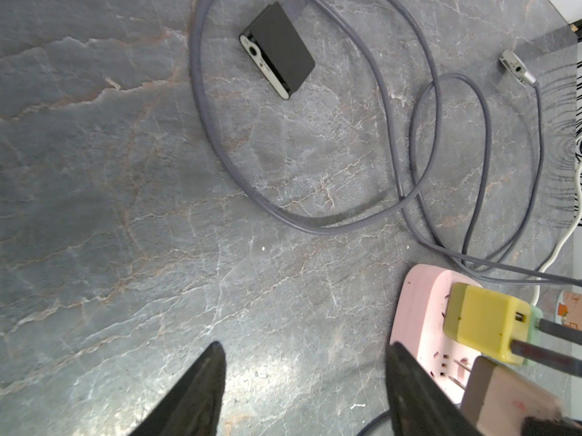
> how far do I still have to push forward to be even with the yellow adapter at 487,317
Roughly 7.2 centimetres ahead of the tips.
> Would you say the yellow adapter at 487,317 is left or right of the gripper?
That's right.
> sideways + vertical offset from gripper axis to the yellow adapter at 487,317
The gripper should go 12.8 centimetres right and 6.8 centimetres down.
